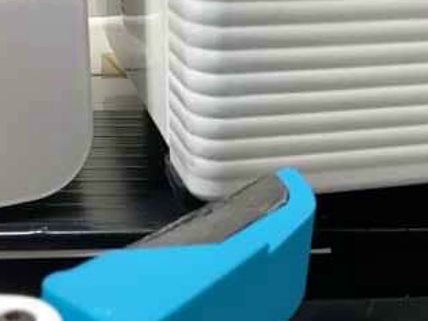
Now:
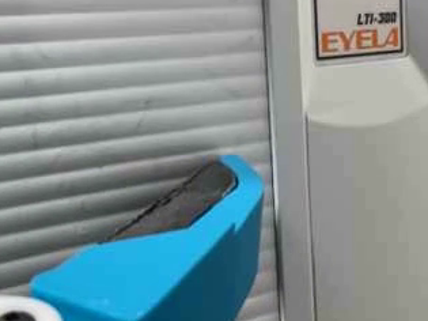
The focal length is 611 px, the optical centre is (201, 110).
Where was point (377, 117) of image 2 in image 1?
out of view
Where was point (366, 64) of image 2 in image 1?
out of view
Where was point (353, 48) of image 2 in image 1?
out of view
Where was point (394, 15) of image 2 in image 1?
out of view
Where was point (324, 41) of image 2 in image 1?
out of view
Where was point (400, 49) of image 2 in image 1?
out of view
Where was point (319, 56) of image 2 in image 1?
out of view
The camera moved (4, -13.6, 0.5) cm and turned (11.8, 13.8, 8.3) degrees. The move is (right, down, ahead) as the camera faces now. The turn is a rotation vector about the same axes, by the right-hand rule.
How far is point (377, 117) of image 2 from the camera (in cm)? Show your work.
Same point in image 1: out of view, so can't triangulate
Estimated depth ≈ 15.7 cm
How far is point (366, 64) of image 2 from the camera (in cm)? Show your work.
Same point in image 1: out of view, so can't triangulate
Estimated depth ≈ 15.6 cm
